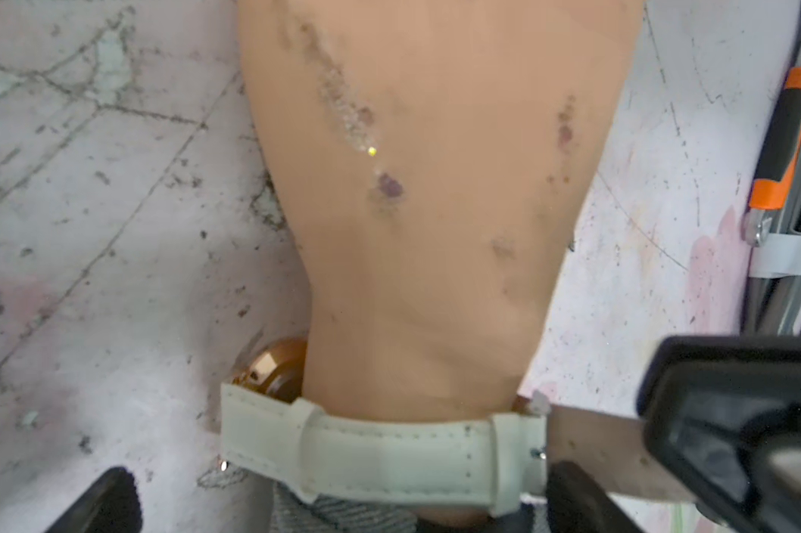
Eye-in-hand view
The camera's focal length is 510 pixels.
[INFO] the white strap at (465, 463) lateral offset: 0.022 m to the right
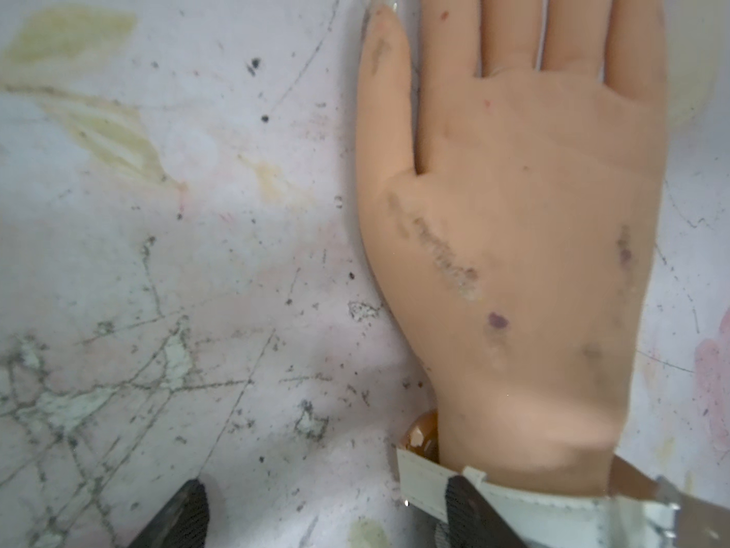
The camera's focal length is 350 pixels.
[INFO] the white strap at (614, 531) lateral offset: 0.069 m to the right
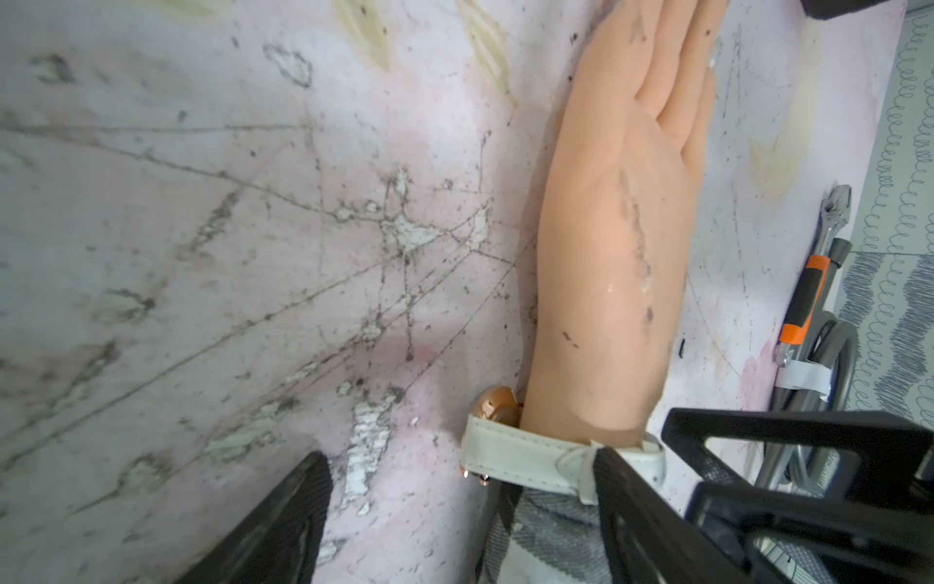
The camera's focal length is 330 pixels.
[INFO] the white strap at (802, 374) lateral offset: 0.335 m to the right
